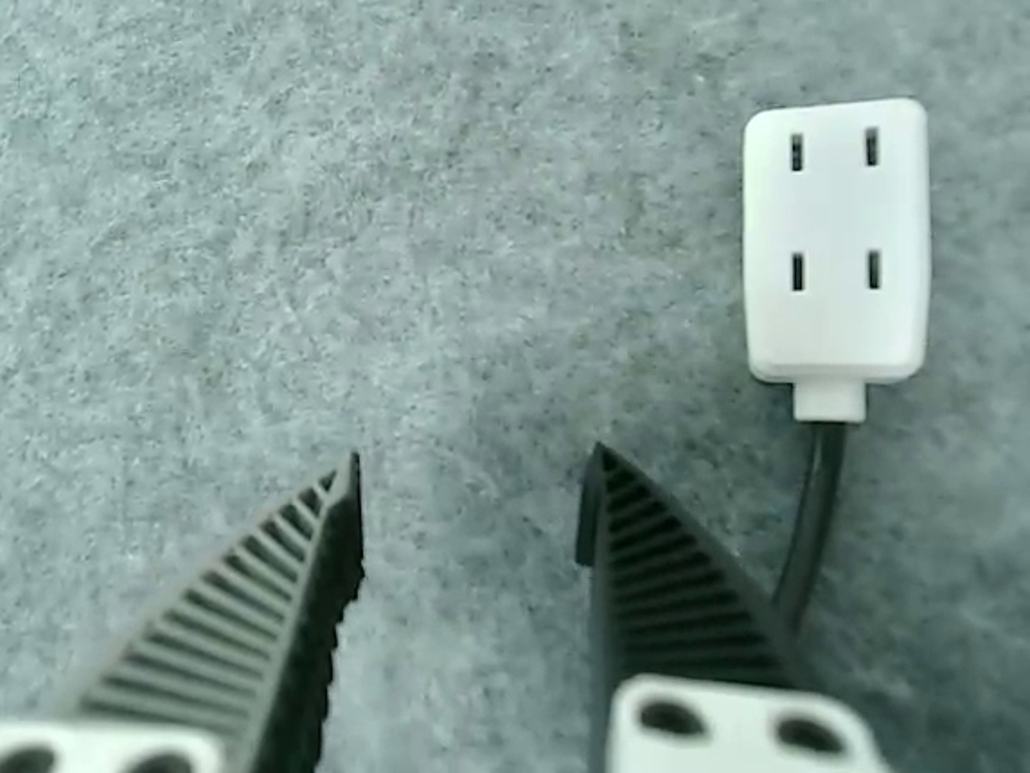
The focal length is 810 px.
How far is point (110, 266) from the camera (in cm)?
20.8
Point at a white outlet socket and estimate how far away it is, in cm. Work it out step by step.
Position in the image: (833, 239)
Edge pixels: (836, 105), (836, 421)
Size in pixels = 421 - 105 = 316 px
Actual size ≈ 5.6 cm
Depth = focal length · actual size / size in pixels = 810 · 5.6 / 316 = 14.4 cm
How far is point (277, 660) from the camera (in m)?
0.085
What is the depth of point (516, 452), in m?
0.166
